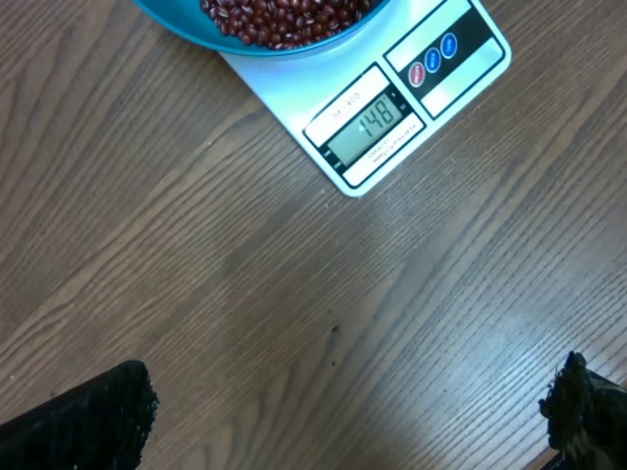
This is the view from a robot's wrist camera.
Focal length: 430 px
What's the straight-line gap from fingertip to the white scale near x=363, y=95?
229 millimetres
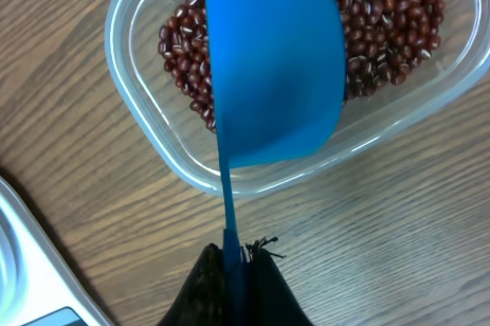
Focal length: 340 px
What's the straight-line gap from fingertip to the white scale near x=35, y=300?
250 millimetres
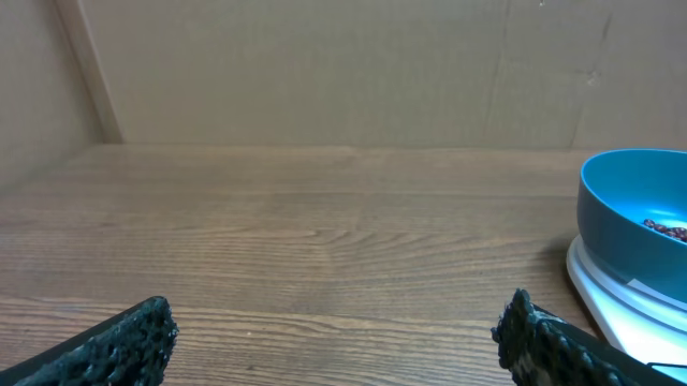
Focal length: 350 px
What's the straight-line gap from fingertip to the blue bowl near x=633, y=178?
369 millimetres
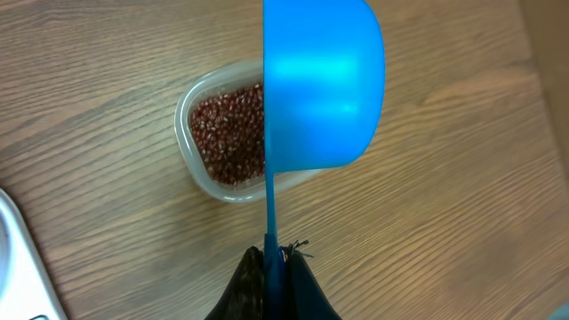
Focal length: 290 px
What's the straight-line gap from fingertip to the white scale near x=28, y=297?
275 millimetres
